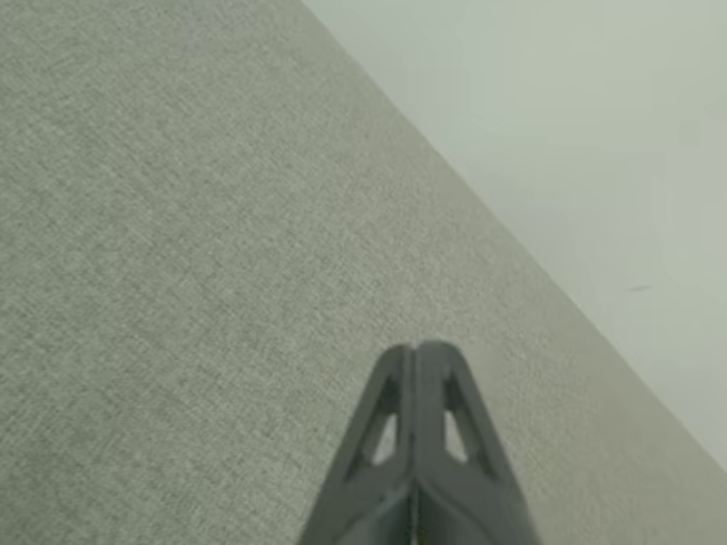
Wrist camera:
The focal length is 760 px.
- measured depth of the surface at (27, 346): 20.1 centimetres
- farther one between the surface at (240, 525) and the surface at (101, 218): The surface at (101, 218)
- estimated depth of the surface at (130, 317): 23.3 centimetres
